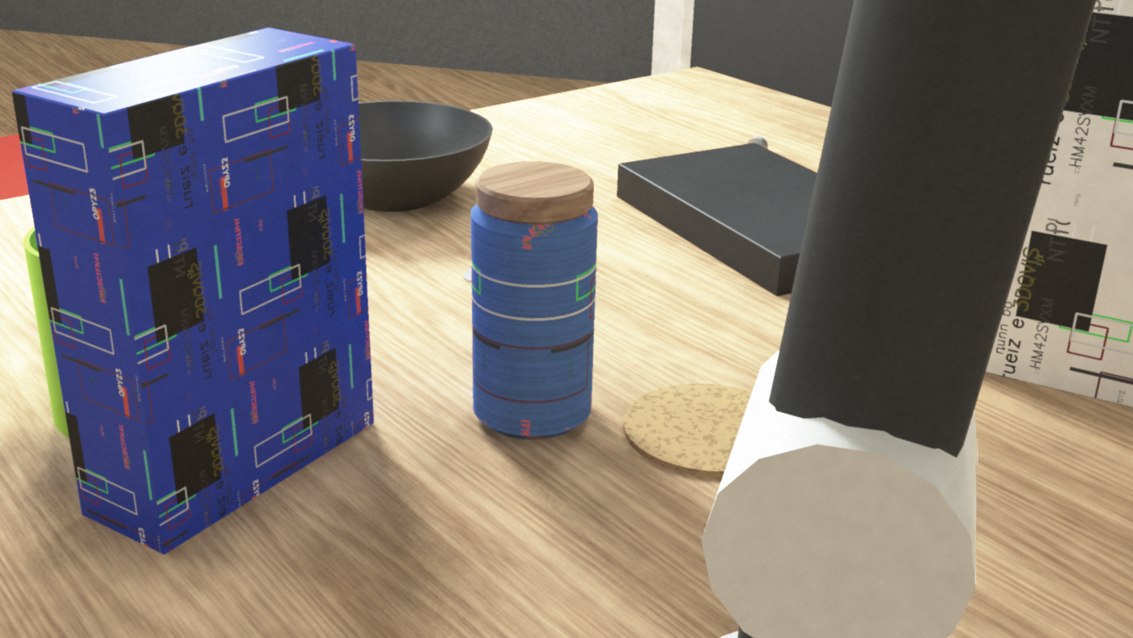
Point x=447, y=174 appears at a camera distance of 103 cm.
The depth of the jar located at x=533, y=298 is 69 cm.
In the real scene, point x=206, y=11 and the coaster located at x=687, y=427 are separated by 416 cm, point to point.
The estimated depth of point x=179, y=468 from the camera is 62 cm.
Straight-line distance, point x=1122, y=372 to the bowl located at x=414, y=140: 63 cm.
